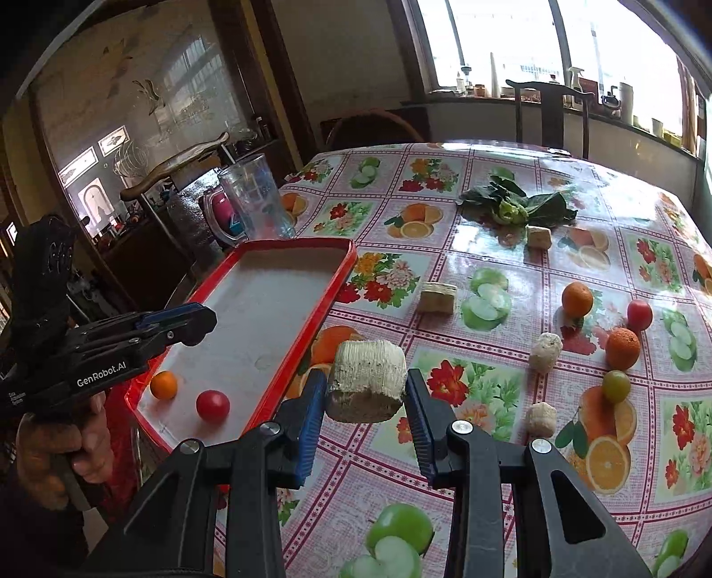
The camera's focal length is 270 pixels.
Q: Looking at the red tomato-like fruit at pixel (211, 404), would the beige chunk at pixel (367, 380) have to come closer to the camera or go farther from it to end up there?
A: farther
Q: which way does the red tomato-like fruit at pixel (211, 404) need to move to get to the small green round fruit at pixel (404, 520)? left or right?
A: right
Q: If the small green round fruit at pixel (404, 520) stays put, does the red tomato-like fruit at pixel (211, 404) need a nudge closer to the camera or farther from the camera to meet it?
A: closer
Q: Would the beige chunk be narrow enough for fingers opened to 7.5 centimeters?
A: yes
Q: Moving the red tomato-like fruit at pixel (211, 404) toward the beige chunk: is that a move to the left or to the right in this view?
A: right
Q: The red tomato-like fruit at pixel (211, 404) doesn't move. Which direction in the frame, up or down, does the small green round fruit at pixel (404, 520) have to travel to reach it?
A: up
